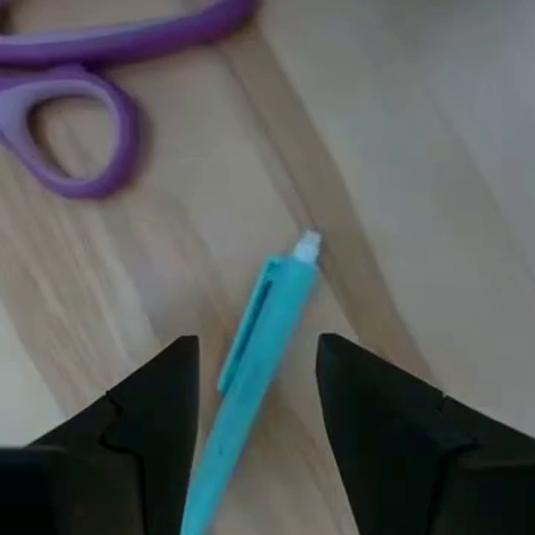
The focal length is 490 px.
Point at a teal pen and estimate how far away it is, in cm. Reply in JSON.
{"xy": [252, 352], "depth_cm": 12.6}
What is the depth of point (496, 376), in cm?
11.5
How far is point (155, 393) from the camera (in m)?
0.076
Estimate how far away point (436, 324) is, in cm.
11.8
